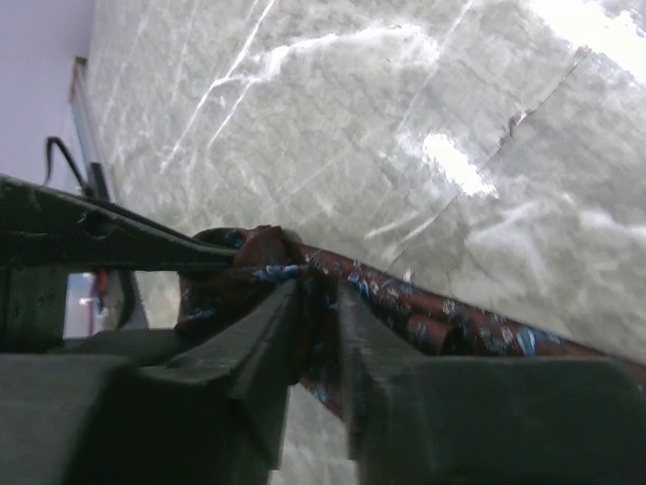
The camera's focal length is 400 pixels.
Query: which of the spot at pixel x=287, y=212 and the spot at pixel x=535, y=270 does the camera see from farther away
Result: spot at pixel x=287, y=212
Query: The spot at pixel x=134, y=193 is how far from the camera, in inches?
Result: 14.3
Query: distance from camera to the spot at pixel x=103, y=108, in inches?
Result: 17.7
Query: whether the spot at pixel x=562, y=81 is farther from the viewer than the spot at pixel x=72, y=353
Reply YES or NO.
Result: NO
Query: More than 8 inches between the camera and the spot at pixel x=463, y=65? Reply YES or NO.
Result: NO
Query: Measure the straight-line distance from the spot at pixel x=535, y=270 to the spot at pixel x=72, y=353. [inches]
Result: 6.2
